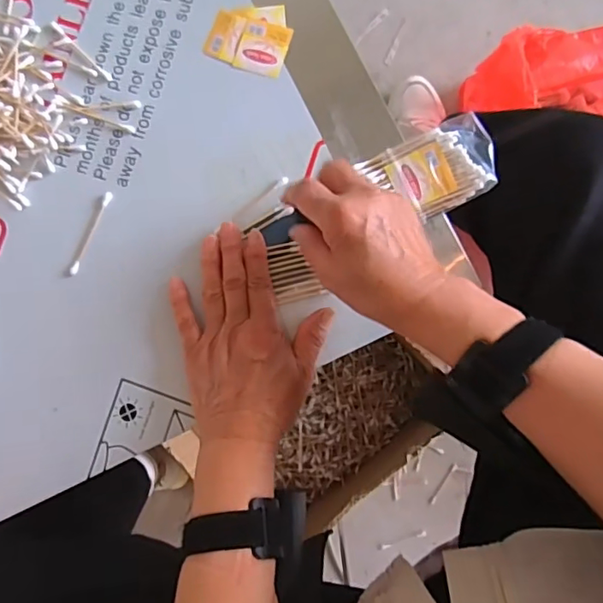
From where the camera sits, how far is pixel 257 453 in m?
0.36

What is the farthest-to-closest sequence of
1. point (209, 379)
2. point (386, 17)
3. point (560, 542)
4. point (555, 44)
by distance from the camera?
point (386, 17), point (555, 44), point (209, 379), point (560, 542)

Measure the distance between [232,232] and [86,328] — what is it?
0.14 m

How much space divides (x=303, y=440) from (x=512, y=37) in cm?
62.0

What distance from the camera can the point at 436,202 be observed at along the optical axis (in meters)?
0.40

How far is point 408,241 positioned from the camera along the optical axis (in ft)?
1.11

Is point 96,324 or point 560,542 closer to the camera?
point 560,542

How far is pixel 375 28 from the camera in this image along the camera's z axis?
879mm

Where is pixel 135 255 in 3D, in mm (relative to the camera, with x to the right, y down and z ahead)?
(-136, -39, 421)

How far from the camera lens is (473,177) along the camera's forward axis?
1.300ft

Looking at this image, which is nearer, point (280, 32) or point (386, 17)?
point (280, 32)

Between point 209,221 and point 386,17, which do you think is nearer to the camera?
point 209,221

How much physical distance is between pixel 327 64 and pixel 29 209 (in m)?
0.27

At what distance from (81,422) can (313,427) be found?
1.444ft

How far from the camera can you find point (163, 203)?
0.42 m

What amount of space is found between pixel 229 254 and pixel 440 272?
0.522 ft

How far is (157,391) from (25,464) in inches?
4.98

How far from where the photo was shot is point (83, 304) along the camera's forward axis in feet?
1.39

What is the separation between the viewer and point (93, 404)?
41.9cm

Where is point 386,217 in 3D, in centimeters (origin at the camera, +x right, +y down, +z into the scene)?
(5.3, -5.4, 33.4)

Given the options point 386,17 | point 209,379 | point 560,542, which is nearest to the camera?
point 560,542

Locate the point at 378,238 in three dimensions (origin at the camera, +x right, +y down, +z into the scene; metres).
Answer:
(0.047, -0.040, 0.327)

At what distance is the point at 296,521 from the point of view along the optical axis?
0.39 m
